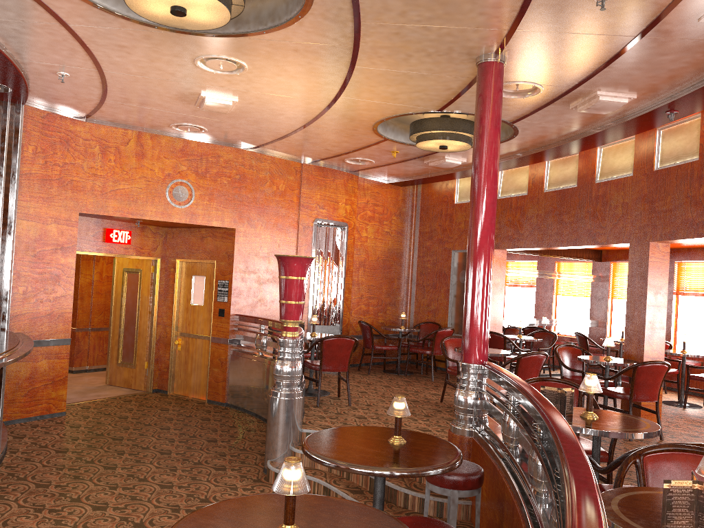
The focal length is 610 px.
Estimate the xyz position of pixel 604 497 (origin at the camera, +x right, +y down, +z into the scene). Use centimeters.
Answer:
(88, 78, 211)

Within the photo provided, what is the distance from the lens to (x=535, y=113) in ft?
20.0

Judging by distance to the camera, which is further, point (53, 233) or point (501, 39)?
point (53, 233)

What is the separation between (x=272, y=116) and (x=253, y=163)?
6.03 ft

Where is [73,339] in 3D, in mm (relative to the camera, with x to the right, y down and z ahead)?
(-4668, 1119, 10209)

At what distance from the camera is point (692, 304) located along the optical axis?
9.50 meters

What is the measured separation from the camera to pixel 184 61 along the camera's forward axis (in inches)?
205

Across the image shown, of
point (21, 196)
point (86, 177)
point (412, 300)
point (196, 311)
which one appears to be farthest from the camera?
point (412, 300)

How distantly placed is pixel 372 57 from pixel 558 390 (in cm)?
293

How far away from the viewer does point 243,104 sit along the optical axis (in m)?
6.39

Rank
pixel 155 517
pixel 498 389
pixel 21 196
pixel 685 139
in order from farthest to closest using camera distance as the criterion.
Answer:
pixel 21 196 → pixel 685 139 → pixel 155 517 → pixel 498 389

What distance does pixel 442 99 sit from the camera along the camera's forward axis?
5.83 metres

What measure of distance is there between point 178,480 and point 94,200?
12.5 ft

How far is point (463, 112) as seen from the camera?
6.20 meters

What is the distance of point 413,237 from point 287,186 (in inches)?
118

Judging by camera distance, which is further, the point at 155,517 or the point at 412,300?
the point at 412,300

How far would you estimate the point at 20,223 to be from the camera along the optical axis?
22.3 ft

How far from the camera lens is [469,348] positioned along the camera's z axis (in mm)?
4611

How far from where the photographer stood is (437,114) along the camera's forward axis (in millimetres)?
6980

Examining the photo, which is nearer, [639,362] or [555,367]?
[639,362]

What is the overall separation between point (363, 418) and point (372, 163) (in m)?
4.19

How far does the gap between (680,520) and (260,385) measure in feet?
20.8

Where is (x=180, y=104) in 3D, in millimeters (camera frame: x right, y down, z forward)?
(-1848, -1806, 6569)
